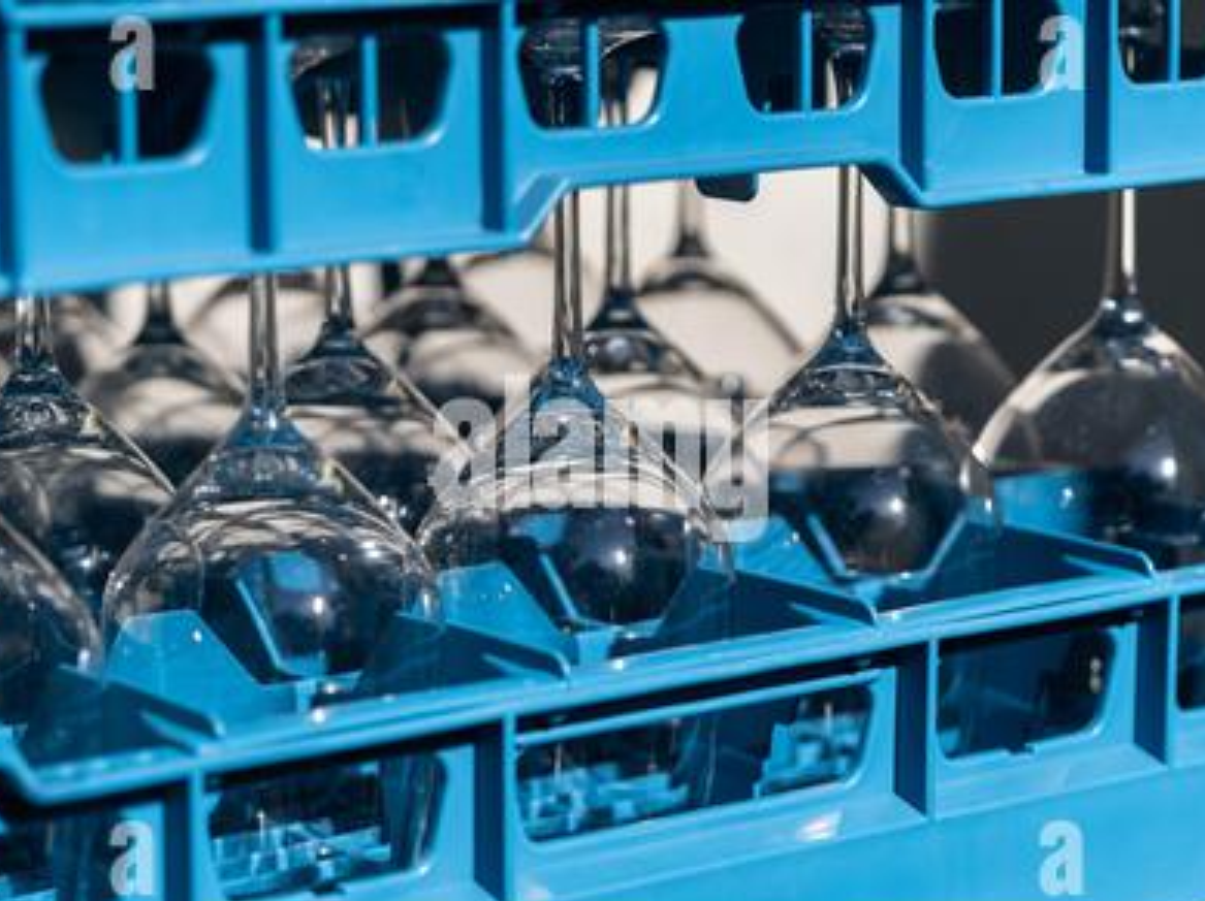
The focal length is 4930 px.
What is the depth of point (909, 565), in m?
1.445
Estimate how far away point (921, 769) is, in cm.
134.1
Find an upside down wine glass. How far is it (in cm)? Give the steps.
Location: (590, 534)
Edges: (528, 32), (627, 812)
Size in pixels = sqrt((627 - 528)^2 + (812 - 32)^2) = 786 px
Actual size ≈ 22.2 cm
Depth = focal length * actual size / size in pixels = 4930 * 22.2 / 786 = 139.2 cm
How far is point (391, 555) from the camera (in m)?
1.348
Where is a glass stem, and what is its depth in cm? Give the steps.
Location: (565, 255)
Edges: (559, 78), (568, 357)
Size in pixels = sqrt((568 - 559)^2 + (357 - 78)^2) = 279 px
Actual size ≈ 7.9 cm
Depth = focal length * actual size / size in pixels = 4930 * 7.9 / 279 = 139.6 cm
